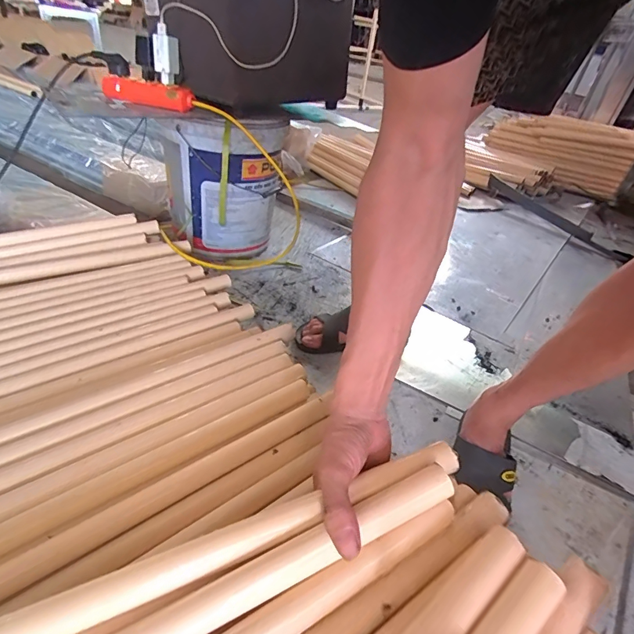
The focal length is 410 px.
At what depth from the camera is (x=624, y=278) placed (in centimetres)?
41.7

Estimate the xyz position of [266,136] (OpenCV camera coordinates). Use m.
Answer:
(-0.110, -0.393, 0.887)

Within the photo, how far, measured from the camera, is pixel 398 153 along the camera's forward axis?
0.336m

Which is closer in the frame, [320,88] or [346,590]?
[346,590]

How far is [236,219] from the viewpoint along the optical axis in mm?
955

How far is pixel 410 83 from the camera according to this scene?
11.47 inches

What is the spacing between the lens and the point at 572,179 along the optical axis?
1816 millimetres

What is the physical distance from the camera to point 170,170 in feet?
3.060

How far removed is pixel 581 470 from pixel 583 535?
0.379ft

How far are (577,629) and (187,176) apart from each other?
36.84 inches

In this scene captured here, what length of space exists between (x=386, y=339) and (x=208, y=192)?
0.696m

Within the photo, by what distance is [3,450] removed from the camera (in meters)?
0.426

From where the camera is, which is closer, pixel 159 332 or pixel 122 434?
pixel 122 434

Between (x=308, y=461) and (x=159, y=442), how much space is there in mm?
171

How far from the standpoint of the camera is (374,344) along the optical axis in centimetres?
36.2

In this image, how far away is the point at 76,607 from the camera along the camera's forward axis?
282mm

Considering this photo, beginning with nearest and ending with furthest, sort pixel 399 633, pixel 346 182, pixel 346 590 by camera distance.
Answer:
pixel 399 633 < pixel 346 590 < pixel 346 182

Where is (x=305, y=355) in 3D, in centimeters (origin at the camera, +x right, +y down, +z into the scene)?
(-2.2, 7.3, 78.8)

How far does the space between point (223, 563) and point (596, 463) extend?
632 mm

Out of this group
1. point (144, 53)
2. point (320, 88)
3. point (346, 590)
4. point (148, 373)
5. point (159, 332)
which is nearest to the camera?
point (346, 590)

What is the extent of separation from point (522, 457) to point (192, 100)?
2.744ft

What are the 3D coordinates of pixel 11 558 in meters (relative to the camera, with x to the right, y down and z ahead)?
(-0.272, 0.215, 0.364)

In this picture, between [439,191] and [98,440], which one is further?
[98,440]
